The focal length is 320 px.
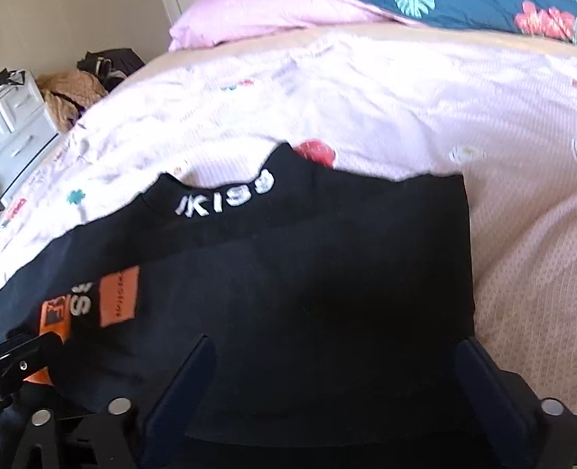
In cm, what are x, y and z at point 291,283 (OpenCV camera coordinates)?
(0.1, 2.9, 18.5)

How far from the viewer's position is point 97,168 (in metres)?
0.413

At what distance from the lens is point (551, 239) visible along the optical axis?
0.158 m

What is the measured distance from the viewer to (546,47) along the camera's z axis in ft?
1.527

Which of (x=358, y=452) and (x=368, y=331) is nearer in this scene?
(x=358, y=452)

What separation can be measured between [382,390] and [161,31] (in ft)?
11.472

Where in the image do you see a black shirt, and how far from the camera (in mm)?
(339, 287), 173 mm

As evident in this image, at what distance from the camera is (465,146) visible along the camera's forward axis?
0.247m

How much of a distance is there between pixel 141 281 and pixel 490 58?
551 mm

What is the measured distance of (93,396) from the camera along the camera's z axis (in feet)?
0.539

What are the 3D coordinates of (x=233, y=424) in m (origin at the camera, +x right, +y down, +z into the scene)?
(-0.031, 0.093, 0.136)

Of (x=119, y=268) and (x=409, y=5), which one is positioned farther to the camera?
(x=409, y=5)

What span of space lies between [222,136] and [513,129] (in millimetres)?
318

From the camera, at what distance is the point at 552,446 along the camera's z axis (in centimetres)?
3.8

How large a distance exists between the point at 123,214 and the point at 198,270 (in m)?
0.137

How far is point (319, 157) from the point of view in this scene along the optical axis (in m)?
0.276

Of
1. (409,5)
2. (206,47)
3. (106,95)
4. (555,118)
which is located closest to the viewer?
(555,118)

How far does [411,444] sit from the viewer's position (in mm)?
105
